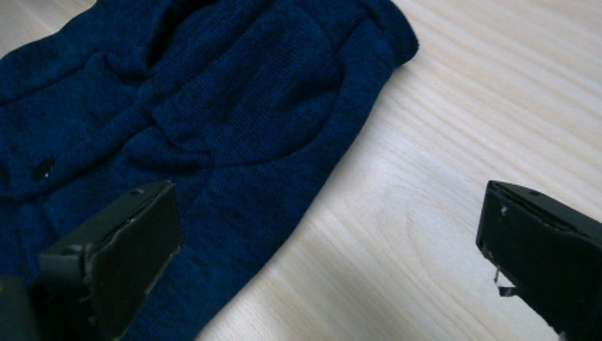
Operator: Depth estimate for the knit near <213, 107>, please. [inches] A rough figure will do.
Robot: Estimated at 6 in.
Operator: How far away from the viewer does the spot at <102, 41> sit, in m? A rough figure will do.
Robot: 0.20 m.
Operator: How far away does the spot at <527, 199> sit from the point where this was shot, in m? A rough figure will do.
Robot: Roughly 0.07 m from the viewpoint.
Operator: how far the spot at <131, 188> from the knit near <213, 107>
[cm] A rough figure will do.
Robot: About 6 cm.
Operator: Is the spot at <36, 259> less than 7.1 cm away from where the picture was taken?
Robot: no
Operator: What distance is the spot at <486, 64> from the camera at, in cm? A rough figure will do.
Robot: It's 17 cm away.
